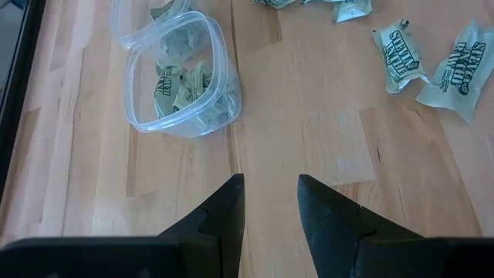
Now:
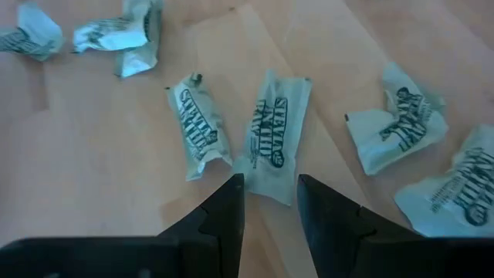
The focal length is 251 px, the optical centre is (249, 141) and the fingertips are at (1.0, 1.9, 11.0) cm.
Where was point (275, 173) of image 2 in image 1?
[460, 98]
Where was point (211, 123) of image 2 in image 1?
[414, 56]
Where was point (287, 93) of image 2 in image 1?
[486, 40]
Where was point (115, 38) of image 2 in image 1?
out of view
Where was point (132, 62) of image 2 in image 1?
[348, 11]
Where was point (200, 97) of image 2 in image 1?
[407, 37]
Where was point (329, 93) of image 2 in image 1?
out of view
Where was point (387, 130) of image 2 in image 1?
out of view
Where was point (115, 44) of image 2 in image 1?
out of view
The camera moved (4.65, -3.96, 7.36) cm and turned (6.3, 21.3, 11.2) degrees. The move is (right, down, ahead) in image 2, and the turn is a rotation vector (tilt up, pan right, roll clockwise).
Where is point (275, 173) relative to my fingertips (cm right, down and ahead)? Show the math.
Same point in image 1: (460, 98)
Lens distortion: small
Corrected for the turn = (460, 98) rotated by (-6.3, -21.3, -11.2) degrees = (326, 107)
Parallax in y = 107 - 173 = -66 px
Pixels from centre = 107 - 141 = -34 px
Depth = (focal length · move down - pixels from centre · move ahead) / parallax = (251 · (-3.96) - (-34) · 7.36) / (-66) = (-993.96 - (-250.24)) / (-66) = -743.72 / (-66) = 11.3 cm
Right of the camera = (x - centre x) · depth / focal length = (275 - 249) · 11.3 / 251 = 1.2 cm
Down from the camera = (y - centre y) · depth / focal length = (173 - 141) · 11.3 / 251 = 1.4 cm
From the fingertips = (right, down, depth) - fingertips = (1.2, 1.4, 11.3) - (1.0, 1.9, 11.0) = (0.2, -0.5, 0.3) cm
Would the fingertips close on that exact spot? yes
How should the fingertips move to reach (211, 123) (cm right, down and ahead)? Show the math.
Same point in image 1: (414, 56)
Lens distortion: small
Corrected for the turn = (414, 56) rotated by (-6.3, -21.3, -11.2) degrees = (287, 78)
Parallax in x = 287 - 211 = 76 px
Pixels from centre = 287 - 249 = 38 px
Depth = (focal length · move right - pixels from centre · move ahead) / parallax = (251 · 4.65 - 38 · 7.36) / 76 = (1167.15 - 279.68) / 76 = 887.47 / 76 = 11.7 cm
Right of the camera = (x - centre x) · depth / focal length = (211 - 249) · 11.7 / 251 = -1.8 cm
Down from the camera = (y - centre y) · depth / focal length = (123 - 141) · 11.7 / 251 = -0.8 cm
From the fingertips = (right, down, depth) - fingertips = (-1.8, -0.8, 11.7) - (1.0, 1.9, 11.0) = (-2.8, -2.7, 0.7) cm
Would the fingertips close on that exact spot? no
